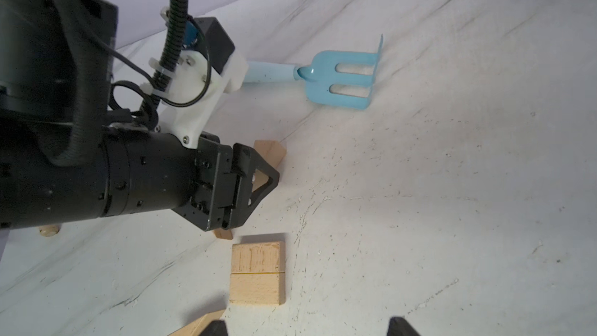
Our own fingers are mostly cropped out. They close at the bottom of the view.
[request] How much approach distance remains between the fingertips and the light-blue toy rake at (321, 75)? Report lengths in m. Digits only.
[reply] 0.270
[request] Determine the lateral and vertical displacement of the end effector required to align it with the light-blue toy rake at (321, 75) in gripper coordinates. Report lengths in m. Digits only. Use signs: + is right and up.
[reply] [0.018, 0.078]
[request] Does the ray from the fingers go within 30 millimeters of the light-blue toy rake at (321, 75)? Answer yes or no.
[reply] No
